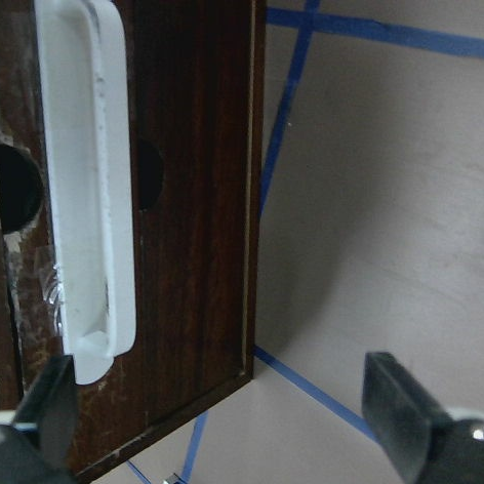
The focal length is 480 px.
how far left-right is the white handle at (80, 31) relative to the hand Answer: 0.056 m left
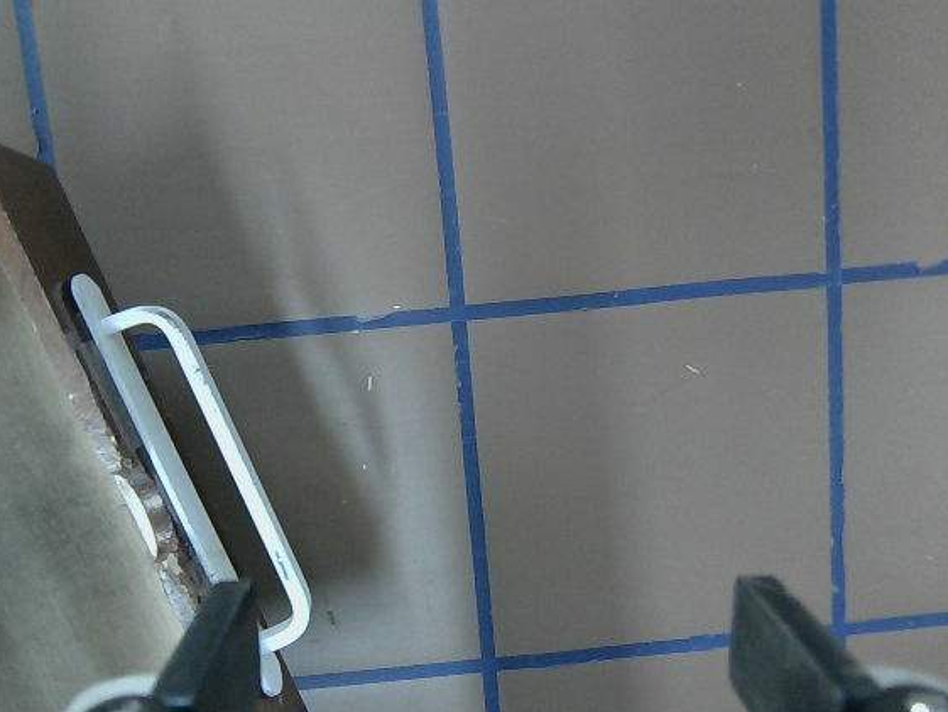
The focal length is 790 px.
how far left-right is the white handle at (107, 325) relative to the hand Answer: 0.153 m left
